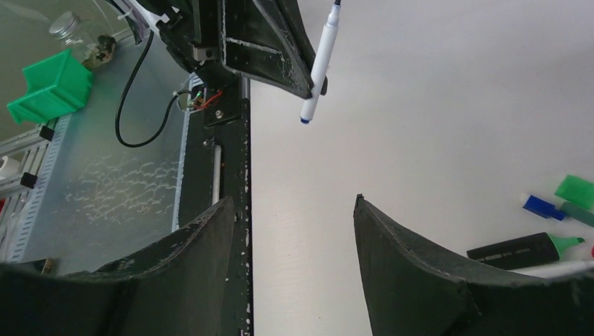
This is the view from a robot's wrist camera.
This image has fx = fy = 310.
The distance from the camera to the spot at (230, 48) comes out to 235mm.
Relative to the camera, the spot at (583, 115) sits at a depth of 345mm.
The depth of the spot at (465, 68) is 424mm.
Of the spot at (156, 246) and the spot at (378, 204), nearest the camera position is the spot at (156, 246).
Comparing the spot at (294, 212) with the spot at (280, 65), the nearer to the camera is the spot at (280, 65).
The distance from the spot at (583, 115) to the spot at (465, 68) is 141mm.
